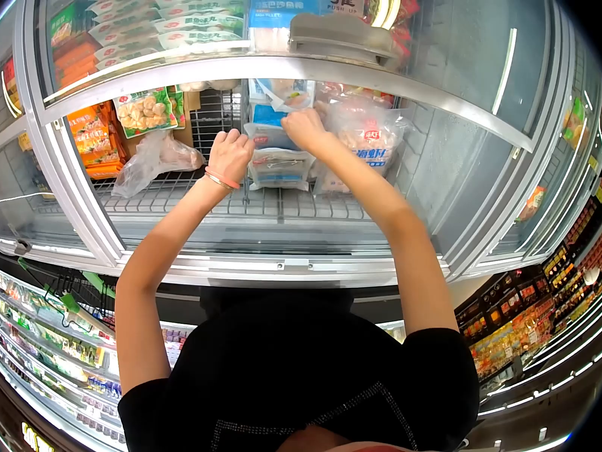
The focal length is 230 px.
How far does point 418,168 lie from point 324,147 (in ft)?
0.900

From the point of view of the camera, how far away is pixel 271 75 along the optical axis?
0.555 feet

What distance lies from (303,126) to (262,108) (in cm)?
17.3

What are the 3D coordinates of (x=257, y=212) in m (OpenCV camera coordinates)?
(-0.111, -0.034, 0.588)

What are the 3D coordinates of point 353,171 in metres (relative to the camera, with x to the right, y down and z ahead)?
(0.081, -0.083, 0.340)

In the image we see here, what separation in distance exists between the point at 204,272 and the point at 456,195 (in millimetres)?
490

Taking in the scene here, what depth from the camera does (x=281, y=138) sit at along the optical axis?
50.6 centimetres

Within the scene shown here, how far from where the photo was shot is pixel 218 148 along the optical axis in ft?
1.172

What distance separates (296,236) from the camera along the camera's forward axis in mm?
588

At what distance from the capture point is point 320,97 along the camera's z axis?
0.502 metres

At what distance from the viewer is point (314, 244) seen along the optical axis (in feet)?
1.986

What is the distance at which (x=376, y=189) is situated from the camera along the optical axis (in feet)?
1.066

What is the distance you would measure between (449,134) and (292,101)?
347mm

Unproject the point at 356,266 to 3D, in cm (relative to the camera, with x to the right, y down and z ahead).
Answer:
(9.9, 7.1, 40.0)

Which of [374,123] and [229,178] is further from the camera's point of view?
[374,123]

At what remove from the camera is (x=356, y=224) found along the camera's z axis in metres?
0.608

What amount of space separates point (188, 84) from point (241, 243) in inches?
17.08

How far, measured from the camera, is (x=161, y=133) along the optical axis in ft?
1.736

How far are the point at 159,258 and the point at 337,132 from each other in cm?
42.4
